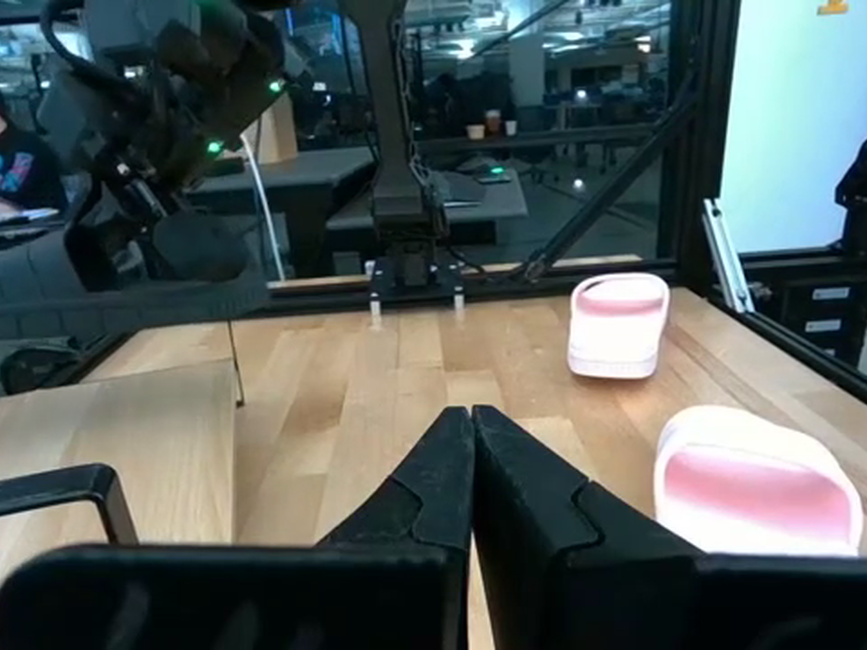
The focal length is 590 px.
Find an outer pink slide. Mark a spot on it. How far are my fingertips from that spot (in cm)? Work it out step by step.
Where the fingertips would meet: pixel (471, 434), depth ≈ 11.0 cm
Outer pink slide: pixel (618, 300), depth ≈ 61.8 cm
Ahead = object depth - fingertip depth = 61.8 - 11.0 = 50.8 cm
Right of the fingertips ≈ 20.3 cm
Down from the fingertips ≈ -5.3 cm
Total distance = sqrt(ahead^2 + right^2 + down^2) = sqrt(50.8^2 + 20.3^2 + (-5.3)^2) = 55.0 cm
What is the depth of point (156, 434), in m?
0.407
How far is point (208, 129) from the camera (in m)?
0.384
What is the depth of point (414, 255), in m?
0.752
